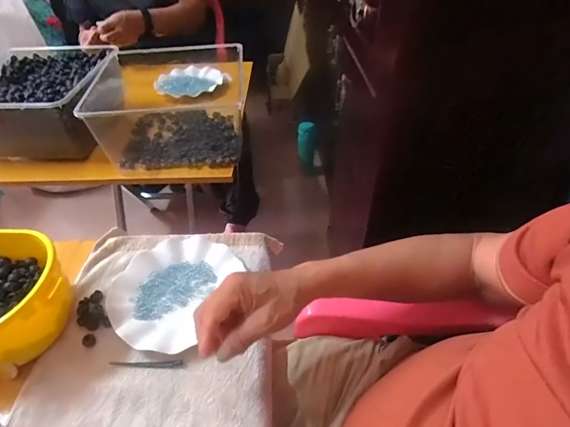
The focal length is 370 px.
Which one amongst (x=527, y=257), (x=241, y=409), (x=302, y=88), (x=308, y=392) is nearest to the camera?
(x=527, y=257)

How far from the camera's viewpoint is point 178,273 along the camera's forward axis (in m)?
0.54

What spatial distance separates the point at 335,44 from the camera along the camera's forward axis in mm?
1110

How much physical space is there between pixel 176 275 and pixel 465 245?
0.39 m

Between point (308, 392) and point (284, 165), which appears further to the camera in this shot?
point (284, 165)

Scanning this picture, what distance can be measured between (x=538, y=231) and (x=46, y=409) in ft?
1.77

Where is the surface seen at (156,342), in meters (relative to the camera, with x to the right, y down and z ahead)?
(-0.160, 0.161, 0.444)

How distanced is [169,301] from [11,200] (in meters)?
1.38

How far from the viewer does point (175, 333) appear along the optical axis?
45.6 cm

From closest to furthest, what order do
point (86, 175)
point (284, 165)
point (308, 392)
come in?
1. point (308, 392)
2. point (86, 175)
3. point (284, 165)

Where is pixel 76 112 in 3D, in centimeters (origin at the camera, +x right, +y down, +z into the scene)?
(-36.2, -17.3, 63.2)

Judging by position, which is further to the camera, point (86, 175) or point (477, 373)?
point (86, 175)

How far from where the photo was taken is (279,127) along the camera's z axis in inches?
64.34

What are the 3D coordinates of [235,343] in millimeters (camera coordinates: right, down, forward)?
(-50, 130, 359)

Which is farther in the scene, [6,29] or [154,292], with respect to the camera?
[6,29]

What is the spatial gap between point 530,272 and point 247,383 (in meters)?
0.31

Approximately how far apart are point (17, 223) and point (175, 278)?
1.37 meters

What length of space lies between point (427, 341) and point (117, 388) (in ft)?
1.38

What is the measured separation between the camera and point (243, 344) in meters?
0.36

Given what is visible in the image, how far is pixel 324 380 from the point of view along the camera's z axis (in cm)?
47.7

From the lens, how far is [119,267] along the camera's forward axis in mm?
550

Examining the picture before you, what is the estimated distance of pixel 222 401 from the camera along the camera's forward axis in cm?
40.4

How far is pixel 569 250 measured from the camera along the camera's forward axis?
0.28m
